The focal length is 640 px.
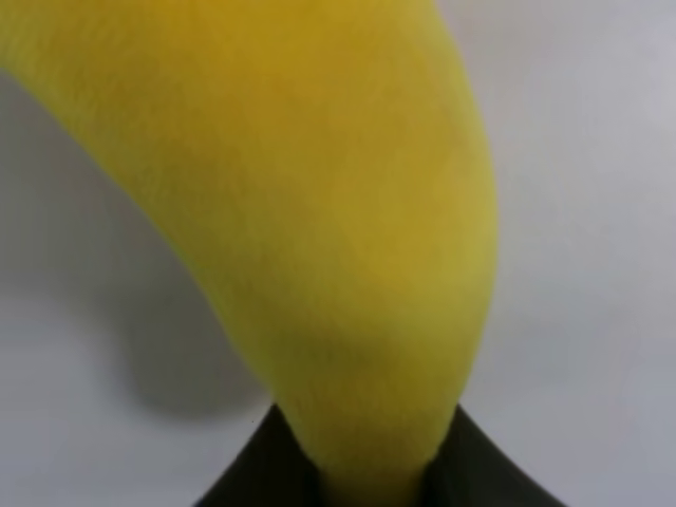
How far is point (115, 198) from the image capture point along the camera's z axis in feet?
0.405

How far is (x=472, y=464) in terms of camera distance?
0.086 m

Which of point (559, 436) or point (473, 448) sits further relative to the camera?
point (559, 436)

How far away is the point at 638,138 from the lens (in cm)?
12.7

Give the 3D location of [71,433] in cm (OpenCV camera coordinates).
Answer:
(-6.1, 4.1, 14.8)

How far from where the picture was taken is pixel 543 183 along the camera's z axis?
5.12 inches

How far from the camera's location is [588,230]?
0.448 ft

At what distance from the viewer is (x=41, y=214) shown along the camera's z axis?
123 millimetres

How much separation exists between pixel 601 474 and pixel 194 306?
0.117 meters

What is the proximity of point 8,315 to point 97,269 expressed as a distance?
0.021 m

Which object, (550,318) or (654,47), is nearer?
(654,47)

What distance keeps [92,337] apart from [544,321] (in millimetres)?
99

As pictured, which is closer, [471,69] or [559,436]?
[471,69]

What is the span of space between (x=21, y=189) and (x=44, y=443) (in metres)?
0.062

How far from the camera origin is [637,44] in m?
0.118

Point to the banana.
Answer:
[349,211]

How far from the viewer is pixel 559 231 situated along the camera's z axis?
0.446 ft

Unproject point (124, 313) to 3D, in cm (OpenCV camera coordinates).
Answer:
(-4.5, 1.2, 13.4)
